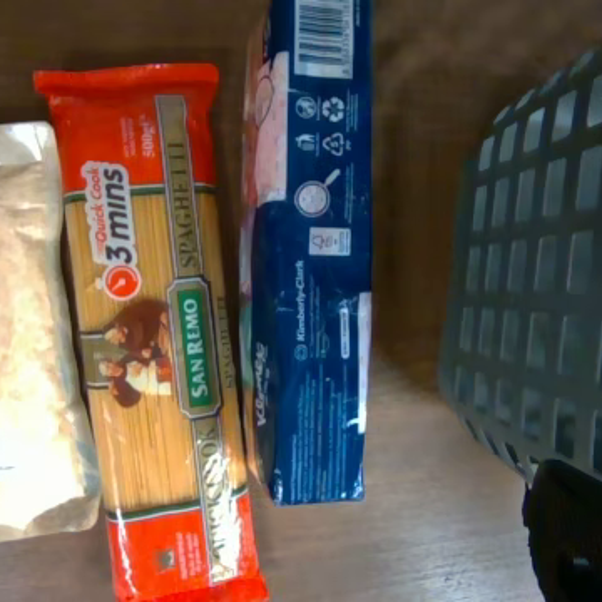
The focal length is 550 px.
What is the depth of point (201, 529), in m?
0.314
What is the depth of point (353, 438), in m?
0.281
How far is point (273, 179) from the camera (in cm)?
27.4
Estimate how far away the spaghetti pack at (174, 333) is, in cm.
31.0
